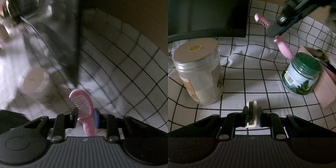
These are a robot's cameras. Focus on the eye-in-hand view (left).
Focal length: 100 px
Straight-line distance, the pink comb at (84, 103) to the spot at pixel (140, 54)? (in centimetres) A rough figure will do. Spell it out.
Seventeen centimetres.
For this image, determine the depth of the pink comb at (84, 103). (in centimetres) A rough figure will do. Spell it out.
Fourteen centimetres.
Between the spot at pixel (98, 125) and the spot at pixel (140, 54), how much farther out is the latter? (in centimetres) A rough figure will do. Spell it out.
Nine centimetres.
